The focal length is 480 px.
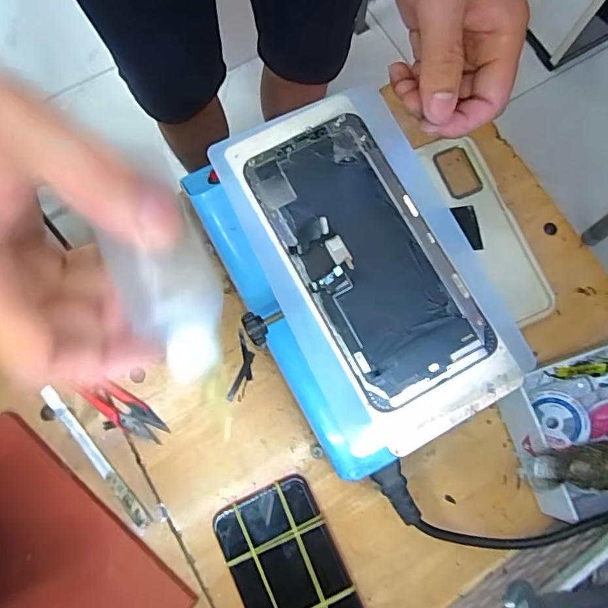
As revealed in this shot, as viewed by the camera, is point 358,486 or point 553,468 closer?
point 553,468

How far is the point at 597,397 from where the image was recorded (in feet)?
1.195

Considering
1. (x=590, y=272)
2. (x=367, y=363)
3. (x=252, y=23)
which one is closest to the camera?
(x=367, y=363)

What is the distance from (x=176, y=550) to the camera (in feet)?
1.134

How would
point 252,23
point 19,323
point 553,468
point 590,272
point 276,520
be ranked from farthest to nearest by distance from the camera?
point 252,23 → point 590,272 → point 276,520 → point 553,468 → point 19,323

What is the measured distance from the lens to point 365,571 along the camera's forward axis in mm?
346

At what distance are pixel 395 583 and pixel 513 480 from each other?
11.5 centimetres

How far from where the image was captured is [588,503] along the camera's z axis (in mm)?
336

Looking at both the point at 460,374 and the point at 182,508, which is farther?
the point at 182,508

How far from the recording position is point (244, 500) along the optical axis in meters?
0.351

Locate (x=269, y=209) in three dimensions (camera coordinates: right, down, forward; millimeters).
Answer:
(-19, -51, 263)

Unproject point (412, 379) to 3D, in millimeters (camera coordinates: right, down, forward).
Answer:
(55, 38, 244)

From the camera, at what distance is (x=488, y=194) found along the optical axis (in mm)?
410

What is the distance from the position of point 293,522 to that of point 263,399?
0.295ft

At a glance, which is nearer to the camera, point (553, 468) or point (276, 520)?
point (553, 468)

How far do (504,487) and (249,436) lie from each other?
195 mm

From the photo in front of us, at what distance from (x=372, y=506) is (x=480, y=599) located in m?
0.089

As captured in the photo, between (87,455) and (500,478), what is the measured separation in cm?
30.9

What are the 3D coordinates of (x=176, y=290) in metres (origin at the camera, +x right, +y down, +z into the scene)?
(-0.046, -0.005, 0.176)

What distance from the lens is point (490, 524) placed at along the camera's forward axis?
0.352 metres

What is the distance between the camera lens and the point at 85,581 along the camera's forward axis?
0.335 m

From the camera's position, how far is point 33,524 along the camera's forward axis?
34.2 cm

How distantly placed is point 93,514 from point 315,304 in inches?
9.30
